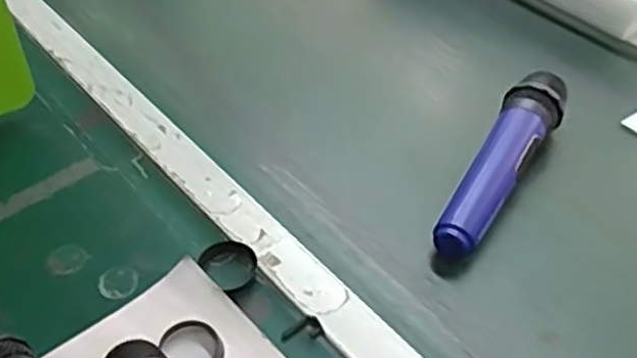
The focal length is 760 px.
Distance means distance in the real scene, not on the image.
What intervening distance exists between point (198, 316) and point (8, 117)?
0.302 m

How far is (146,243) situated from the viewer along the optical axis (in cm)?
57.0

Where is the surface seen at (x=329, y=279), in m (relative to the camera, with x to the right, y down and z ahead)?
(0.007, 0.073, 0.547)

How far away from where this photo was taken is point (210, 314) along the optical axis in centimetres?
51.0

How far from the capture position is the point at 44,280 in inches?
21.21

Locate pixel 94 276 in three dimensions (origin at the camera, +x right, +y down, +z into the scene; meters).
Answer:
(-0.165, 0.072, 0.545)

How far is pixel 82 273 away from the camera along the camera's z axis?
0.547 m

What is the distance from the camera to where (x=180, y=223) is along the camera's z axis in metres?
0.586

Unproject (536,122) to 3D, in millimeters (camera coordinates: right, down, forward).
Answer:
(174, -44, 638)

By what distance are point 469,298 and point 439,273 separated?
0.030 metres

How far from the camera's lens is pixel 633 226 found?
2.003 ft

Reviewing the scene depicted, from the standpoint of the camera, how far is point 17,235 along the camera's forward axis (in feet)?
1.886

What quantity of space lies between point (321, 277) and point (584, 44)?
0.456 meters

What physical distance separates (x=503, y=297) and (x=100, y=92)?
39.9 cm

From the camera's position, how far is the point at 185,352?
483mm

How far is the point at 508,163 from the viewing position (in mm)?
606

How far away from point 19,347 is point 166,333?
0.094 metres
